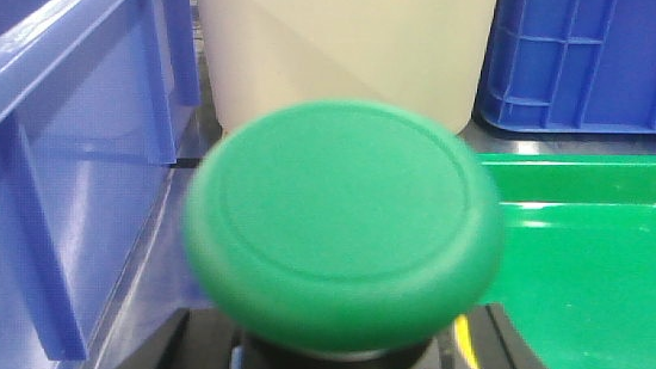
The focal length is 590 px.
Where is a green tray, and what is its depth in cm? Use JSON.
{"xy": [638, 333], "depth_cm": 33.0}
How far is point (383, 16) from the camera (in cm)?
43.2
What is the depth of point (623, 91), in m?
0.500
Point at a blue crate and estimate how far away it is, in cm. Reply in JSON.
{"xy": [79, 177], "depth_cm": 30.3}
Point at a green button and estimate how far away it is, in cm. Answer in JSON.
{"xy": [342, 243], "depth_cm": 7.0}
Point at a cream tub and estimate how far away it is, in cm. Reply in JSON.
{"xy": [352, 22], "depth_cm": 43.4}
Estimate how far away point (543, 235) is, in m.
0.403
